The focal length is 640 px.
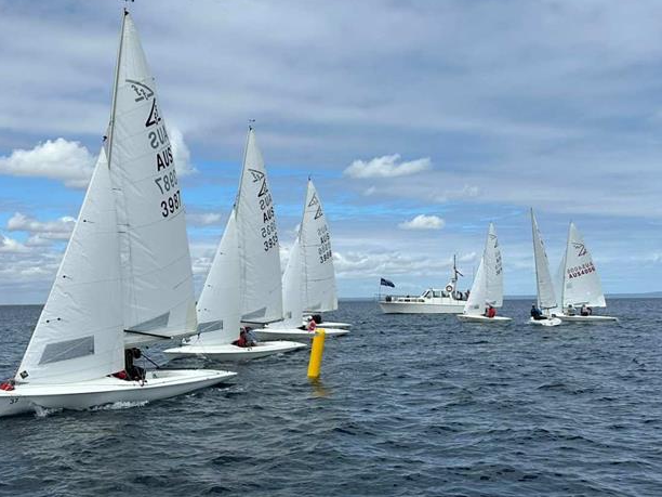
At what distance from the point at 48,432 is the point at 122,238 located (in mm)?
7248

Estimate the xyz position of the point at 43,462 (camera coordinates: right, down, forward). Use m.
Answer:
(-6.72, 5.01, 14.69)

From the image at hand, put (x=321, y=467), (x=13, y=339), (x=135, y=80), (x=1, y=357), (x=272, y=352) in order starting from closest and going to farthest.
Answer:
(x=321, y=467) < (x=135, y=80) < (x=272, y=352) < (x=1, y=357) < (x=13, y=339)

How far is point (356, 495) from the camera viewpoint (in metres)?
12.6

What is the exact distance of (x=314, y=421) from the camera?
63.2ft

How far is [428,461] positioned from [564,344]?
32022 mm

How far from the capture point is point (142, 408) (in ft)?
67.7

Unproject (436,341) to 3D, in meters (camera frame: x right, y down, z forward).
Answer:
(7.97, 7.07, 48.82)

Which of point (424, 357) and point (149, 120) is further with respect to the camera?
point (424, 357)

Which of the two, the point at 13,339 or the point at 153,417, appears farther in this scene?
the point at 13,339

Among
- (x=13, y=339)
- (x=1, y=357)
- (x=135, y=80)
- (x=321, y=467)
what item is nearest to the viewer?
(x=321, y=467)

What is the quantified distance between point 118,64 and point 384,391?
50.7 feet

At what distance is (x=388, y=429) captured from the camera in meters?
18.4

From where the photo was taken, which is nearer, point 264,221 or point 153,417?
point 153,417

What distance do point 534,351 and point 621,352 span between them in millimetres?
5012

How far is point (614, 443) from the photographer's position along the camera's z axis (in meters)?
16.6

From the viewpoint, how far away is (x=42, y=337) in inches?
729

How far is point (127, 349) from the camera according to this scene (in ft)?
74.3

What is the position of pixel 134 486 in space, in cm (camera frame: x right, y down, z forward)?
(-409, 496, 1315)

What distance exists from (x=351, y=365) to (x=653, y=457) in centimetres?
1889

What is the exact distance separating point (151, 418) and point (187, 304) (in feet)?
18.6

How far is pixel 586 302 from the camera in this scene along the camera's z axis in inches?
2611

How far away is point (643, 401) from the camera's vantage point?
2286 centimetres
